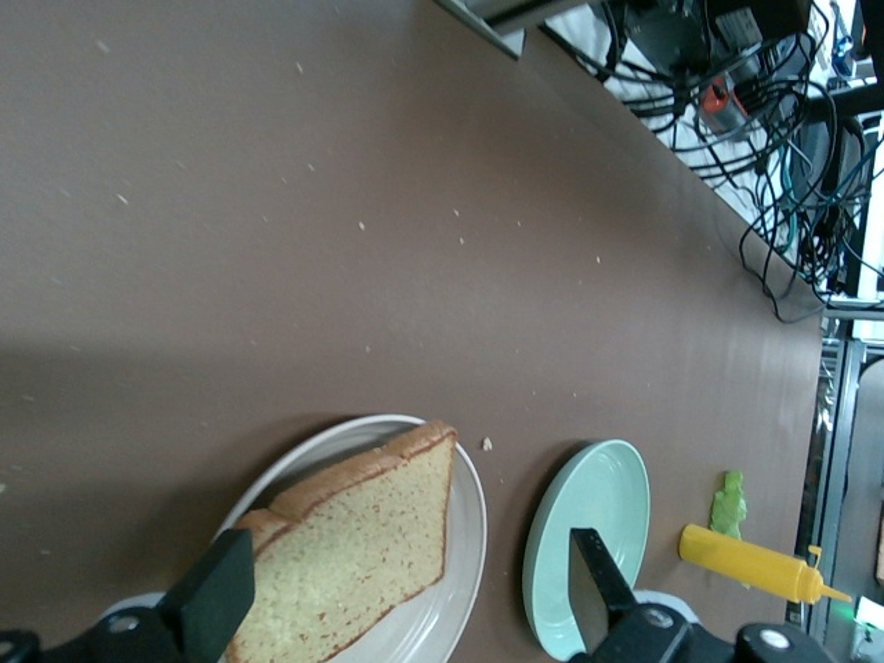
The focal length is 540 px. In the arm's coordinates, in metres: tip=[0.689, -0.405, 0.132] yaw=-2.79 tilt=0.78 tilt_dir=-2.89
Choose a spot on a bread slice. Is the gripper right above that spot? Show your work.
Bread slice: at (362, 551)
Going straight down, the gripper lands at: (228, 434)
Offset right in the picture ≈ 0.045 m
Offset up in the picture ≈ -0.063 m
Picture right, in the arm's axes = (cos(yaw), sin(yaw)) = (cos(-2.79), sin(-2.79)) = (-0.939, -0.344)
Picture up, in the arm's axes = (-sin(yaw), cos(yaw)) = (0.344, -0.939)
Move = offset right × picture right + offset up × picture up = 0.045 × (-0.939, -0.344) + (-0.063) × (0.344, -0.939) = (-0.064, 0.044) m
New position = tip + move = (0.689, -0.405) + (-0.064, 0.044) = (0.625, -0.361) m
Distance to move = √((-0.064)² + 0.044²) = 0.078 m
Lined up (within 0.02 m)? 0.078 ≥ 0.02, so no
